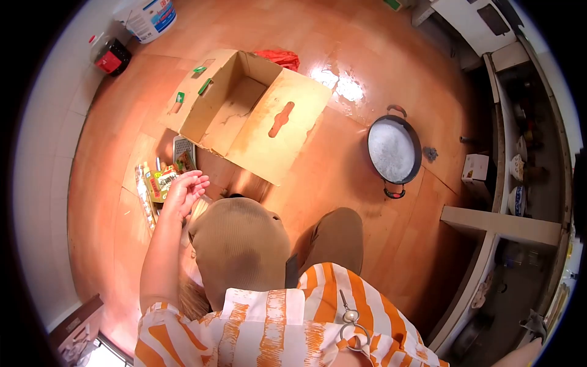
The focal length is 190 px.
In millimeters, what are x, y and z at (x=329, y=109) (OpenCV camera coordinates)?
(99, -317, 633)

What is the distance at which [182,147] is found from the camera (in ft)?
1.794

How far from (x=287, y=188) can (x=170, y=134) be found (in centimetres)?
48.7

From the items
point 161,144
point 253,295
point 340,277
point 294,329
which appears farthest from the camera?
point 161,144

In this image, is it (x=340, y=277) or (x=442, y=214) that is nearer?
(x=340, y=277)

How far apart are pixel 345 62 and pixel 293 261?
2.544 feet

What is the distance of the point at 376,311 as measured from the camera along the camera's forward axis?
21.1 centimetres

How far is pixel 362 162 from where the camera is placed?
0.669m

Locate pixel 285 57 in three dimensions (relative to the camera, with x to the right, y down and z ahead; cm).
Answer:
(-6.3, -51.2, 55.7)

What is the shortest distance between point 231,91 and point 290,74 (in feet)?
0.825

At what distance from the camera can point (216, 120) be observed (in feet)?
1.872

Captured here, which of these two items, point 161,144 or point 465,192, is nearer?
point 161,144

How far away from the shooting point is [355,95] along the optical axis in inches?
25.49

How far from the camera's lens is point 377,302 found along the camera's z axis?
0.239 metres

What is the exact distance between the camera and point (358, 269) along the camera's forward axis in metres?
0.503

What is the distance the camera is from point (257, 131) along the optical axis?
0.441 m

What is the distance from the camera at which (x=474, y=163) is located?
2.280 feet

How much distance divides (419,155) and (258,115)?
0.585 metres

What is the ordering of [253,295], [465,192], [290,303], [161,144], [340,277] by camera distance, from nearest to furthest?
[290,303]
[253,295]
[340,277]
[161,144]
[465,192]

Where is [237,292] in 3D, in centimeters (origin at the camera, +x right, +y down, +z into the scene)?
(-7.4, 11.2, 18.6)

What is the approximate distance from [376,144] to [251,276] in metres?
0.575

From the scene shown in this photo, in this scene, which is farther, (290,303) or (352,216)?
(352,216)

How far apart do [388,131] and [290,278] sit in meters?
0.591
